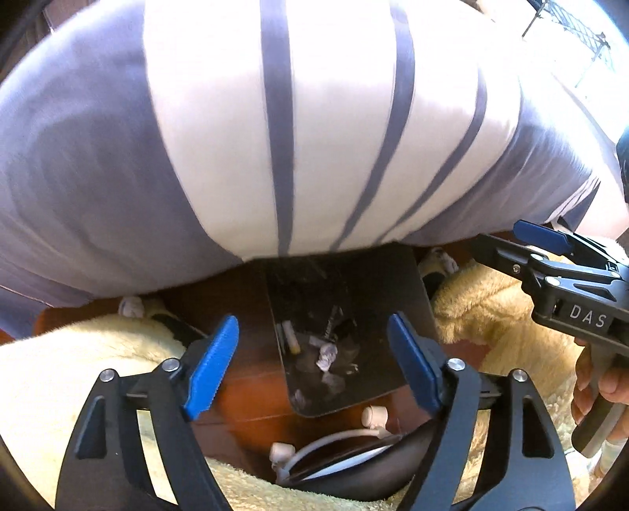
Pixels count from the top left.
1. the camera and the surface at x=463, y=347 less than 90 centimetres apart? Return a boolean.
True
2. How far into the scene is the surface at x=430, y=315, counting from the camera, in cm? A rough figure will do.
Roughly 27 centimetres
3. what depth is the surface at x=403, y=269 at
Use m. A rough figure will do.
Roughly 0.31 metres
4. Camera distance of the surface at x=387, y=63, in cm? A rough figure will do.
Roughly 7 centimetres
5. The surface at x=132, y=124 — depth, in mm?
Roughly 62 millimetres
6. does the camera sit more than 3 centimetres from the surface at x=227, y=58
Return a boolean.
True
